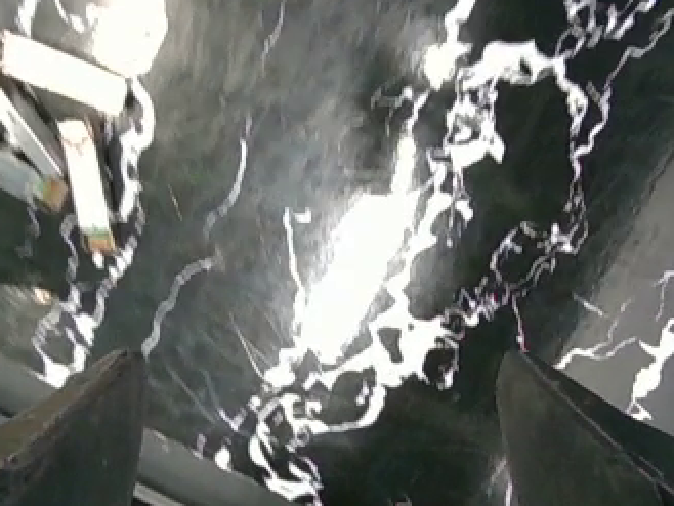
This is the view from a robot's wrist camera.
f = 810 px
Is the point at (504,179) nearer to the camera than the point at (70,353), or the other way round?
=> The point at (504,179) is nearer the lens.
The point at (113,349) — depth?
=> Somewhere near 35.3 centimeters.
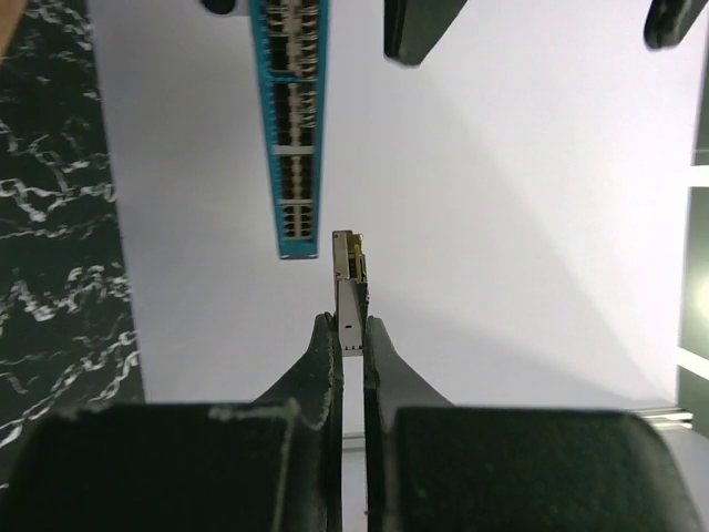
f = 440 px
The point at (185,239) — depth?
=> Somewhere near 67.3 centimeters.
